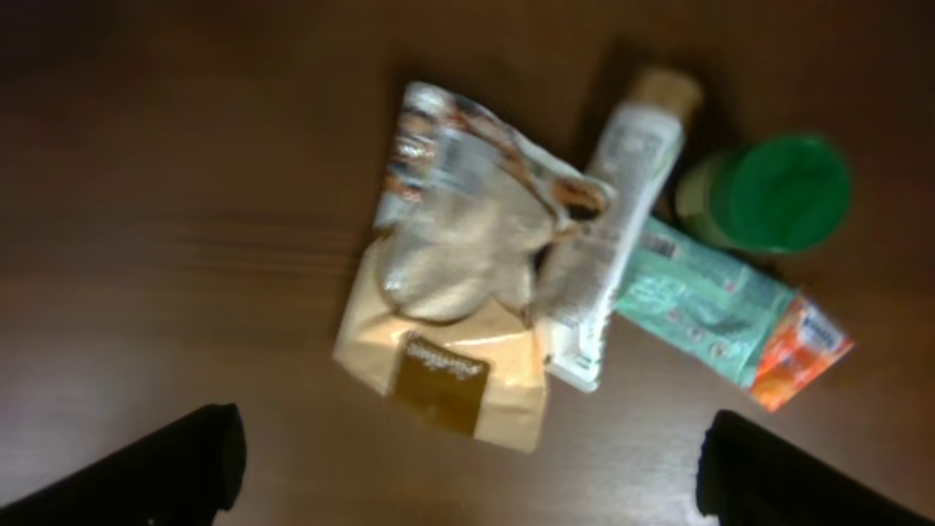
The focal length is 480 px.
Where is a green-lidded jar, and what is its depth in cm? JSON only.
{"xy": [764, 196], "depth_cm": 26.3}
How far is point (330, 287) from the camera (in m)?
0.368
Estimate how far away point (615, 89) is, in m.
0.344
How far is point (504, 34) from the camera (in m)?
0.345
